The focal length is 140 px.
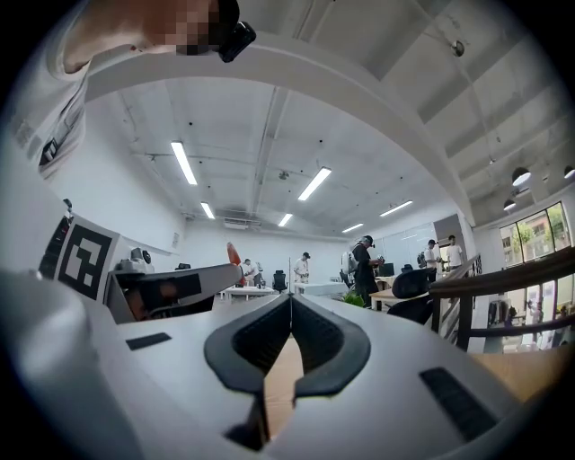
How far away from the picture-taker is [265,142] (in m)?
2.500

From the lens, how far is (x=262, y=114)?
1899 mm

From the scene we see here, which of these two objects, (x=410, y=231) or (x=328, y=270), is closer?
(x=410, y=231)

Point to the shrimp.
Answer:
(232, 253)

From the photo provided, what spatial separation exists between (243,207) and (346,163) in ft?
12.986

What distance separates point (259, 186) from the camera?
3.988 m

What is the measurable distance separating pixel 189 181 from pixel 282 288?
16.656 ft

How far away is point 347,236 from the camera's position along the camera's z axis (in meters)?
6.907

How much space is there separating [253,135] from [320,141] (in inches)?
55.98

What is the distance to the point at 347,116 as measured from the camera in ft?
6.624

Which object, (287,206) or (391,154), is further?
(287,206)

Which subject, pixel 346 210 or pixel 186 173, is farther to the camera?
pixel 346 210

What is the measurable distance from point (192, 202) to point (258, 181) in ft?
9.946

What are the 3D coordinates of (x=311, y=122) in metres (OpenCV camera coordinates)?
(0.414, -2.052, 2.215)

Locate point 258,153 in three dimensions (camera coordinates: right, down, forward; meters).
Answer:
(-0.699, -1.683, 2.750)

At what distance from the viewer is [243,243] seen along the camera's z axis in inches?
228.19

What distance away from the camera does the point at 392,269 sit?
4.459 metres

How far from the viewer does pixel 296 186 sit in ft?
14.015
